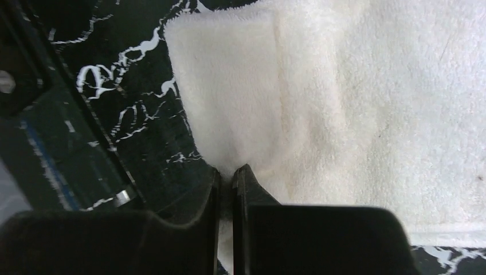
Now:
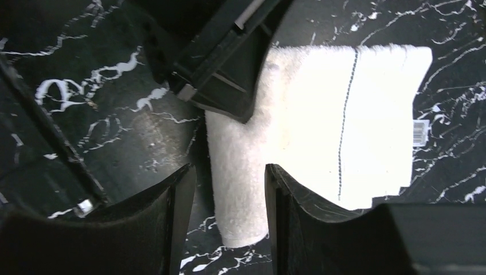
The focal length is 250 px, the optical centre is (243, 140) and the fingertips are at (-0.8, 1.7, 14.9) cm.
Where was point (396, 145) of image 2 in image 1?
out of view
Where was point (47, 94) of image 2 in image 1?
[85, 81]
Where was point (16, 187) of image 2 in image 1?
[73, 172]
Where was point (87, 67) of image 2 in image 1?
[114, 49]
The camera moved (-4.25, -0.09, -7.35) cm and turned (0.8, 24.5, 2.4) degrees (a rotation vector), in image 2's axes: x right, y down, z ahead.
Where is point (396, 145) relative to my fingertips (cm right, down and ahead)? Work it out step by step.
Same point in image 1: out of view, so can't triangulate
Depth by eye ~ 24.9 cm
Right of the camera ~ 15.5 cm
Down from the camera ~ 0.6 cm
From the fingertips = (right, down, depth) - fingertips = (15.5, 0.6, 24.9) - (-0.8, 1.7, 14.9) = (16.3, -1.1, 10.0) cm
Between the fingers? no
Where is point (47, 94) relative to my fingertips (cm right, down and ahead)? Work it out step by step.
Same point in image 1: (85, 81)
Lens distortion: small
With the camera's turn undone = (85, 81) rotated by (-0.8, -24.5, -2.4) degrees = (-142, 67)
Shift in x = -142 - 47 = -189 px
Pixels from centre = -142 - 243 = -385 px
Depth = (focal length * move right - pixels from centre * move ahead) / shift = (250 * (-4.25) - (-385) * (-7.35)) / (-189) = (-1062.5 - 2829.75) / (-189) = -3892.25 / (-189) = 20.6 cm
Right of the camera ~ -16.4 cm
Down from the camera ~ -3.8 cm
From the fingertips = (right, down, depth) - fingertips = (-16.4, -3.8, 20.6) - (-0.8, 1.7, 14.9) = (-15.6, -5.5, 5.7) cm
Between the fingers? no
